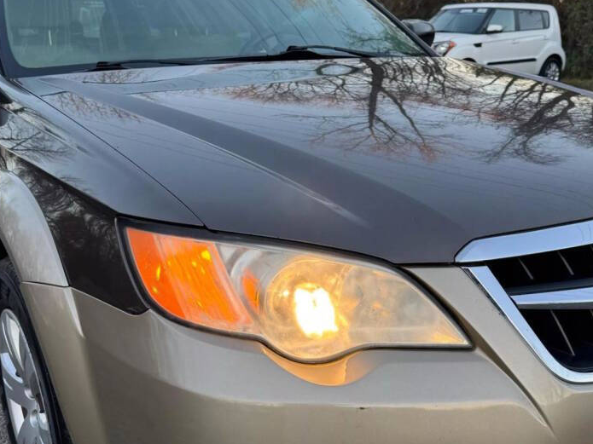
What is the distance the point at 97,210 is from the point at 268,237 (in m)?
0.38

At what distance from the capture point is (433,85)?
7.62ft

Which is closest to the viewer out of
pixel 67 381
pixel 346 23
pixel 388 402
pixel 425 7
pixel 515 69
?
pixel 388 402

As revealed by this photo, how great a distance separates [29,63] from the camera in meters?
2.37

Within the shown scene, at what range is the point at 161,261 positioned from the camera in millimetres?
1441

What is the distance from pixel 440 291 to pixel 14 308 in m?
1.04

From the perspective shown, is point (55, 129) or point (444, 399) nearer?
point (444, 399)

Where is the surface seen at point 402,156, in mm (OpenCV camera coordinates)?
(222, -137, 1670)

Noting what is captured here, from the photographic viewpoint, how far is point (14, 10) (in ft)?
8.33

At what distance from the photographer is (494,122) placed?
1932 millimetres

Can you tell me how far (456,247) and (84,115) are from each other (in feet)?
3.25

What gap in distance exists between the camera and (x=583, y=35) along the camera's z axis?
50.8 feet

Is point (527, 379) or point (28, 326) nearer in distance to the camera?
point (527, 379)

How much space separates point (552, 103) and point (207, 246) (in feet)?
3.94

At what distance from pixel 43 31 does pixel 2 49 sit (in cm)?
16

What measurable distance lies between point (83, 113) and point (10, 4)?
0.84 meters

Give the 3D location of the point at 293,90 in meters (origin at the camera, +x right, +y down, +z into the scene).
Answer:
(-0.01, -0.35, 2.16)

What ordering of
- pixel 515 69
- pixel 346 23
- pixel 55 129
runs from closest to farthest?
1. pixel 55 129
2. pixel 346 23
3. pixel 515 69

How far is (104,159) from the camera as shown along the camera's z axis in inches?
65.7

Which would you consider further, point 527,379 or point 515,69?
point 515,69

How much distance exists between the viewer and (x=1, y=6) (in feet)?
8.34

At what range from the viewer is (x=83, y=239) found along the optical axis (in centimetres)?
159

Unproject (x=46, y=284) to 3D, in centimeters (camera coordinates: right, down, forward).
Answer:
(-52, 13, 166)
